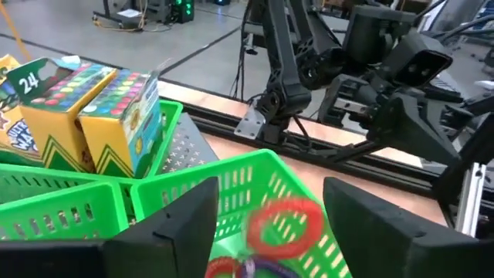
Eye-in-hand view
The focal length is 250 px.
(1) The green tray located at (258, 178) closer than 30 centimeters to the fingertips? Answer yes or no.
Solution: Yes
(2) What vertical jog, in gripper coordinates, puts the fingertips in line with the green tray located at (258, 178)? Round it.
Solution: It's 0.05 meters down in the gripper's frame.
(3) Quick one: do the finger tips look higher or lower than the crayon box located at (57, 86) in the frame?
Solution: In the frame, the finger tips appear lower than the crayon box located at (57, 86).
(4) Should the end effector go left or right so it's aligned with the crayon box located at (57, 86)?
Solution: Hmm, left.
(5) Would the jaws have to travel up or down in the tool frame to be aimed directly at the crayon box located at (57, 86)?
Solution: Move the gripper up.
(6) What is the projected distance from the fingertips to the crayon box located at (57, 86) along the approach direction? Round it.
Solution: Estimated 0.08 meters.
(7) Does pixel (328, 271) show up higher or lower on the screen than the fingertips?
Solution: Pixel (328, 271) is lower in the photo.
